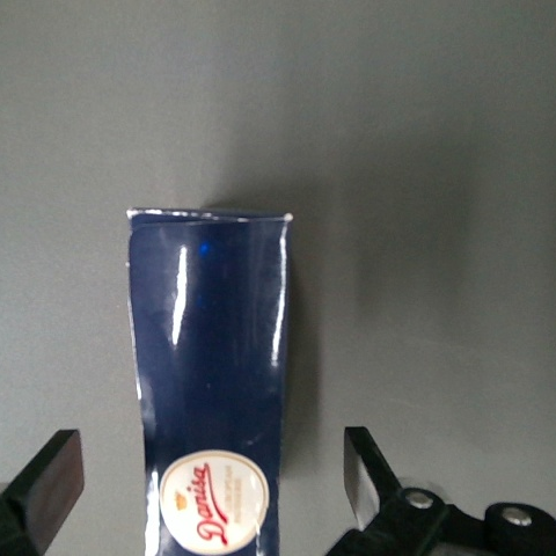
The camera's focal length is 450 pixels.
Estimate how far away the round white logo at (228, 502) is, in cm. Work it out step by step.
Actual size ≈ 2.9 cm
Opposite edges: (160, 502), (268, 502)
Size in the image = 268 - 160 = 108 px
Distance from the camera = focal length * actual size / size in the image = 450 * 2.9 / 108 = 12.1 cm
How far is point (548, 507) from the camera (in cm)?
24.5
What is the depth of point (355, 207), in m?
0.225
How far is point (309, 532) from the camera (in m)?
0.255
